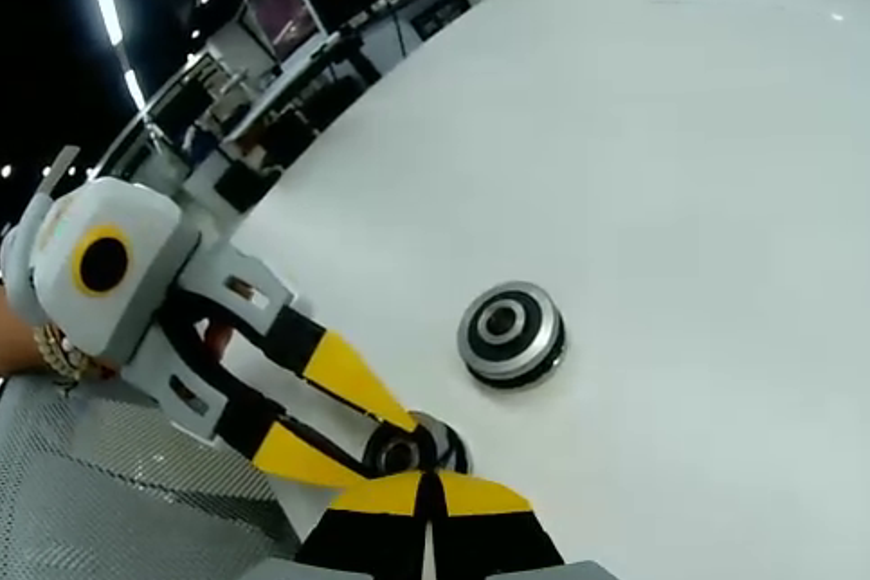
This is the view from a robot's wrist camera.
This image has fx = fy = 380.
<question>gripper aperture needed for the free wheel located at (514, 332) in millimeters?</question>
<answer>42</answer>
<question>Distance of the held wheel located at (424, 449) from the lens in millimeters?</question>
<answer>132</answer>
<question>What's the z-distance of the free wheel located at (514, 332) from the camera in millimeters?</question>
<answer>140</answer>
